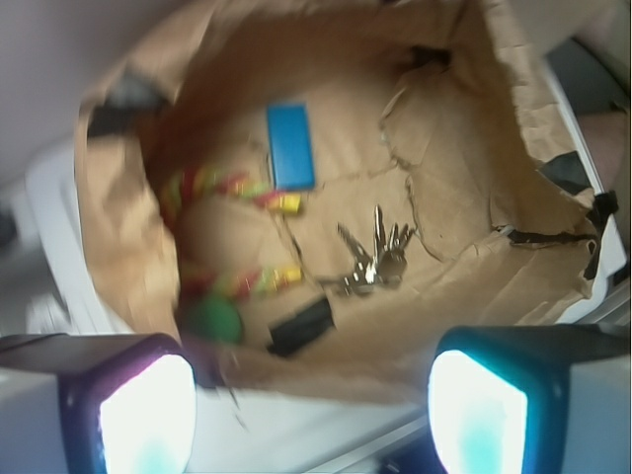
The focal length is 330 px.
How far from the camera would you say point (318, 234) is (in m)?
0.254

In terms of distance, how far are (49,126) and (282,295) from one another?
0.749 ft

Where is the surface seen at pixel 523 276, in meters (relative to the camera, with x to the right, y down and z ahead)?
(0.139, 0.022, 0.197)

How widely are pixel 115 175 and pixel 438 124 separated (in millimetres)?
238

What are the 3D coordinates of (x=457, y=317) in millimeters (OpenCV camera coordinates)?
(105, 51, 214)

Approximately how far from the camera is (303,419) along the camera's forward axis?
0.244m

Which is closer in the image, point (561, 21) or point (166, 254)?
point (166, 254)

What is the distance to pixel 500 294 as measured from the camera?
0.660 feet

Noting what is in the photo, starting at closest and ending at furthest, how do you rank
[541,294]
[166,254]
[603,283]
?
[166,254] → [541,294] → [603,283]

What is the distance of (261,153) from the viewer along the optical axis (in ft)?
0.812

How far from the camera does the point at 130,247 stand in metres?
0.138

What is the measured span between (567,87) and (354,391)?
1.678 feet

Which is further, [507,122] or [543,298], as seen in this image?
[507,122]

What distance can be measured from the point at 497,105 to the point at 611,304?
21.2 cm

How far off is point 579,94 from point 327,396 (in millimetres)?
529

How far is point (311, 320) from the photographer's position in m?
0.244

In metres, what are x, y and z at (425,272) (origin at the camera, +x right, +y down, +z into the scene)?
(0.098, 0.024, 0.257)

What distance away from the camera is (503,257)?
0.763 feet

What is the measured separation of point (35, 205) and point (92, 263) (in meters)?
0.160

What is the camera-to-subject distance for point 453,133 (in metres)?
0.260

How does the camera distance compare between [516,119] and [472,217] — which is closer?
[516,119]

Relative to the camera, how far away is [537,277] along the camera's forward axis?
0.186 metres

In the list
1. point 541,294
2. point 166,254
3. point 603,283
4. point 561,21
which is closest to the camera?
point 166,254
